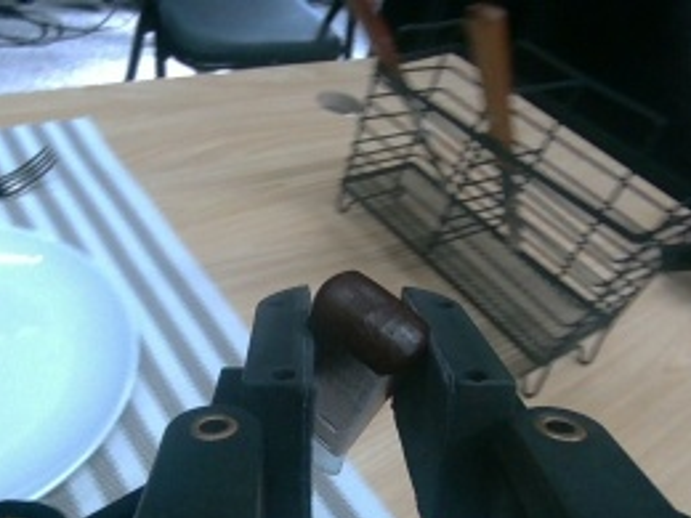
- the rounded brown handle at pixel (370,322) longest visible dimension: 1.9 cm
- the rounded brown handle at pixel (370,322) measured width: 1.1 cm
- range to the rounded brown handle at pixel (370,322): 9.1 cm
